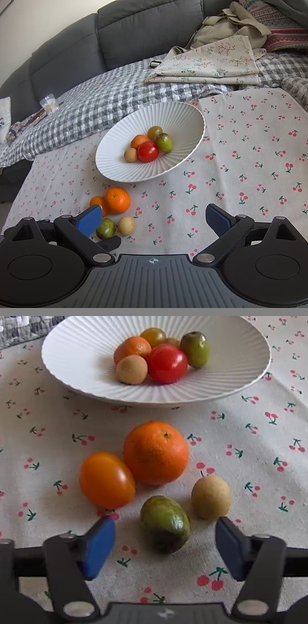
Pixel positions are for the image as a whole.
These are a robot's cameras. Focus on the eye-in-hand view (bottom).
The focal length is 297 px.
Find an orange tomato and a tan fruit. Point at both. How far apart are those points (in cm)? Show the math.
Orange tomato: at (107, 480), depth ≈ 17.4 cm
Tan fruit: at (211, 496), depth ≈ 17.3 cm
Gap in the image plane ≈ 6.3 cm
Depth gap = 17.4 - 17.3 = 0.1 cm
Straight-line distance = √(gap in the image plane² + depth gap²) = √(6.3² + 0.1²) = 6.3 cm
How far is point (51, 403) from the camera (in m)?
0.25
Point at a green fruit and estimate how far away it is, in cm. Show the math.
Position in the image: (165, 523)
Opposite edges: (147, 499), (181, 547)
Span in pixels = √((181 - 147)² + (547 - 499)²) = 59 px
Actual span ≈ 3.3 cm
Depth = focal length · actual span / span in pixels = 297 · 3.3 / 59 = 16.6 cm
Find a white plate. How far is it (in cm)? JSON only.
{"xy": [90, 345], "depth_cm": 28.3}
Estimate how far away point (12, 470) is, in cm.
20.1
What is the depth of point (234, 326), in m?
0.30
